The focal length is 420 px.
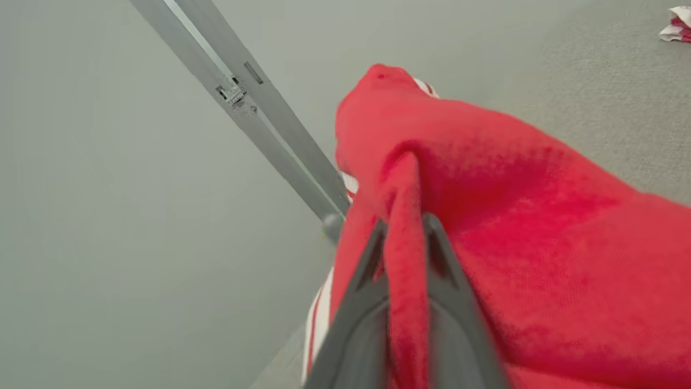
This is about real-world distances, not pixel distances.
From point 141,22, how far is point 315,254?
0.40 meters

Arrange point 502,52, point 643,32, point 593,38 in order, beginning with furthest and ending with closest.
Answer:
point 502,52 > point 593,38 > point 643,32

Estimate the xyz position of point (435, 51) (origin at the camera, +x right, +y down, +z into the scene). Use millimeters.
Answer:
(163, -258, 741)

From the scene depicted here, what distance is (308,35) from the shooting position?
2.055 ft

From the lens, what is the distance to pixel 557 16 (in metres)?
0.86

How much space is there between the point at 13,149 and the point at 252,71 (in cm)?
28.4

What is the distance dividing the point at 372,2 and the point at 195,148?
1.152 ft

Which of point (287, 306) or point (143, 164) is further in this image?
point (287, 306)

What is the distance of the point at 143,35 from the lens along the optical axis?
0.52 meters

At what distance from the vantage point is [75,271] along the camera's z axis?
518 mm

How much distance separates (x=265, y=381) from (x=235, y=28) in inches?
17.63

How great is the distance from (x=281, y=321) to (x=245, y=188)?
22.9 cm

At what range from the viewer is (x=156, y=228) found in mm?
559

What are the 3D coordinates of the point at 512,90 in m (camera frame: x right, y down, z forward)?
(0.194, -0.121, 0.467)

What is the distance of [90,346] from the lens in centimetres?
53.9

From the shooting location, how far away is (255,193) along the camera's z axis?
624 mm

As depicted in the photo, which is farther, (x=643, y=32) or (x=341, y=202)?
(x=341, y=202)

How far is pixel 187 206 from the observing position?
575mm

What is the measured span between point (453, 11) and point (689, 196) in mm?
598

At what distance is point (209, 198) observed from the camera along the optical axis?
59.0cm

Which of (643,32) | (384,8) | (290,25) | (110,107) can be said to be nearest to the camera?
(643,32)

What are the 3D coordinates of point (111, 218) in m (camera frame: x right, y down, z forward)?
(-0.280, 0.030, 0.529)

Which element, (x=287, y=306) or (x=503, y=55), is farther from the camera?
(x=503, y=55)
